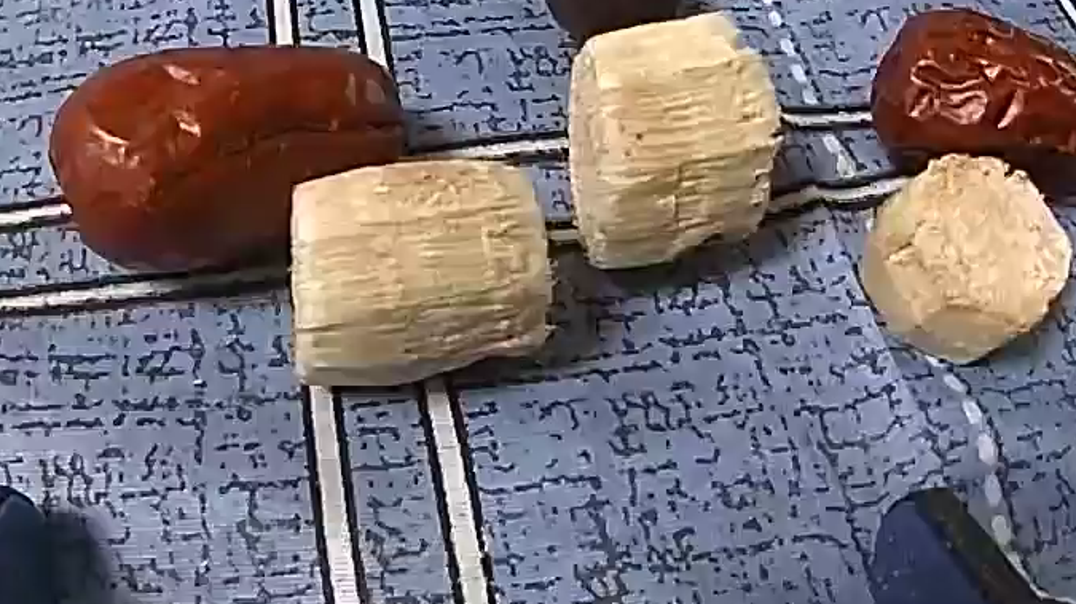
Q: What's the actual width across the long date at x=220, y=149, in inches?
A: roughly 1.2 in
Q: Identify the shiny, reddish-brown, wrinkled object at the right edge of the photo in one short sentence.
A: It looks like a dried red date.
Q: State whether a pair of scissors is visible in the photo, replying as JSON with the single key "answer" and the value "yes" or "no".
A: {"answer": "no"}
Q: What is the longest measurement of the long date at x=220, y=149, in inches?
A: roughly 1.9 in
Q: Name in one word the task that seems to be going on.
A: Sorting
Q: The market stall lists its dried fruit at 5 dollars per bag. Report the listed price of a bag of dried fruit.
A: 5 dollars per bag
